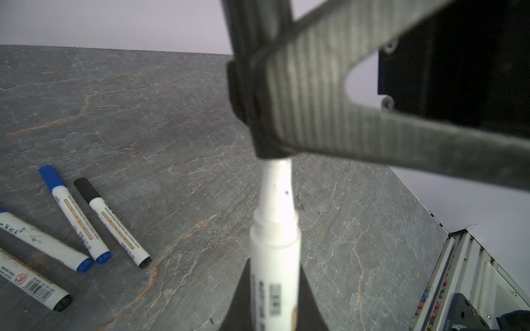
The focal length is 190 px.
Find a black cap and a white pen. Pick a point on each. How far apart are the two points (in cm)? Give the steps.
Black cap: at (81, 183), depth ~ 23.6 cm
White pen: at (47, 239), depth ~ 19.8 cm
Offset across the image ~ 5.2 cm
Depth offset = 23.6 - 19.8 = 3.8 cm
Total distance = sqrt(offset across the image**2 + depth offset**2) = sqrt(5.2**2 + 3.8**2) = 6.4 cm
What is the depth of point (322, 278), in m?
0.295
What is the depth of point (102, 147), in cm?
28.0
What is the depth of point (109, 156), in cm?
27.6
